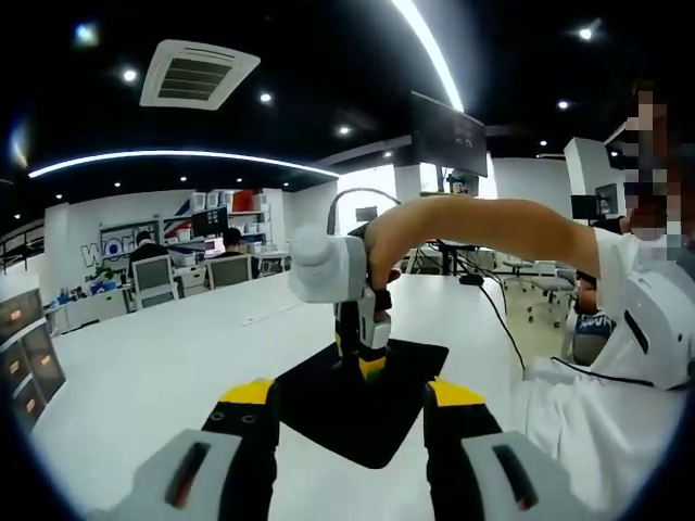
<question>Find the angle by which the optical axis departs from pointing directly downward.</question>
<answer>Around 83 degrees</answer>
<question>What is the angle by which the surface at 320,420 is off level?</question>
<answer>Around 0 degrees</answer>
